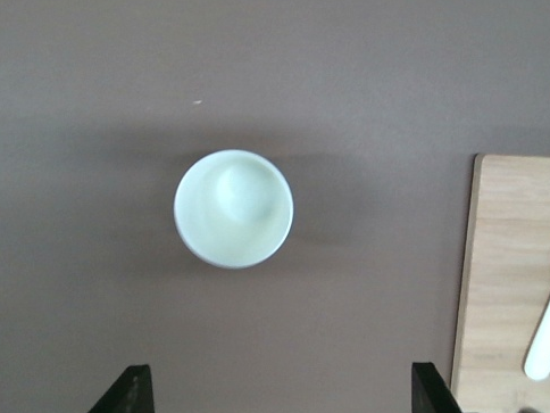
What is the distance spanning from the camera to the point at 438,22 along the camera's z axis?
0.336 meters

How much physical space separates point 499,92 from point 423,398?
29.4 centimetres

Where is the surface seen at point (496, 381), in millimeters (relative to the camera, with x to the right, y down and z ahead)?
(192, 152, 364)

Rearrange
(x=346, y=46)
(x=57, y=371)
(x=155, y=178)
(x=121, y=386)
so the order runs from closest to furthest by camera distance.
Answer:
1. (x=121, y=386)
2. (x=346, y=46)
3. (x=155, y=178)
4. (x=57, y=371)

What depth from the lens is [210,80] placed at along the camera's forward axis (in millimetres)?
354

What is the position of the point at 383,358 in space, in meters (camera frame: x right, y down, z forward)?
(0.096, 0.134, 0.379)

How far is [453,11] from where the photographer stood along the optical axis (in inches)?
13.15

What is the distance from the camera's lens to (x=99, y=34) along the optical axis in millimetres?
354

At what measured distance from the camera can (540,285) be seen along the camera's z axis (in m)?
0.348

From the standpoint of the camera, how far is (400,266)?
1.202 ft

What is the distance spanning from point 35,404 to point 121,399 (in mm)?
344

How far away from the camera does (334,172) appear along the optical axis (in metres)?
0.359

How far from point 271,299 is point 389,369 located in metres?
0.122

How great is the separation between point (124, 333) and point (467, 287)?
11.64 inches

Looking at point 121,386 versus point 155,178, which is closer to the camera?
point 121,386

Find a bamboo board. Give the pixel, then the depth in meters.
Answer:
(524,277), 0.347 meters

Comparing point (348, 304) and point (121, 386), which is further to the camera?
point (348, 304)

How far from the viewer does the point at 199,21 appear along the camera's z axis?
0.348m
